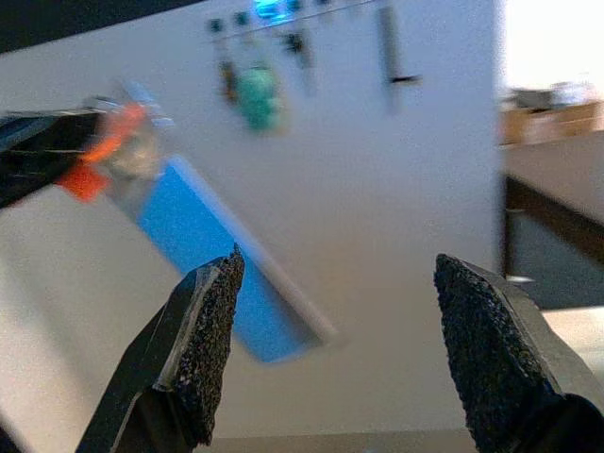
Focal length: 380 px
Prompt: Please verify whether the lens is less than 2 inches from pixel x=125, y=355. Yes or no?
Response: No.

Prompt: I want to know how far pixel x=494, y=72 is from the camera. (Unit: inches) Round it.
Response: 19

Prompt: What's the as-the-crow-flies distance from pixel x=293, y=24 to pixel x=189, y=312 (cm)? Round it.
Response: 49

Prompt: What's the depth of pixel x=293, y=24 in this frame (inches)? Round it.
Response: 19

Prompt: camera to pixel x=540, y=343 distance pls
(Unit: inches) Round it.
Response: 3

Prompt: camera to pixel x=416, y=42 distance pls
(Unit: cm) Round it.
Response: 48

